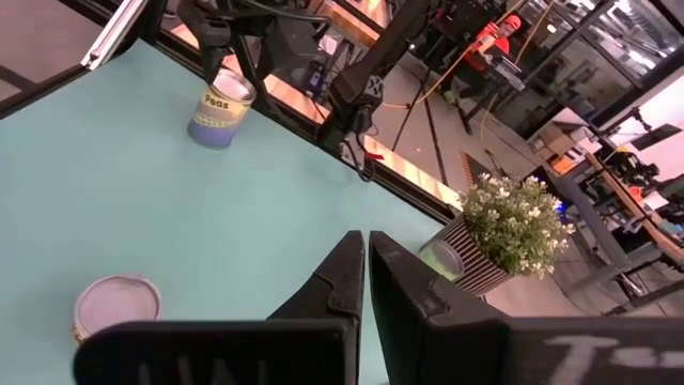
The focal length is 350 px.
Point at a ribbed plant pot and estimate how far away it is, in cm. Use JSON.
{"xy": [485, 276], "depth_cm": 55.8}
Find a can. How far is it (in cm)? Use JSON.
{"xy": [229, 96], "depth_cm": 47.3}
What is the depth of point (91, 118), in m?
0.439
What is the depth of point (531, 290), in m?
2.540
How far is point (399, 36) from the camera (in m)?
0.546
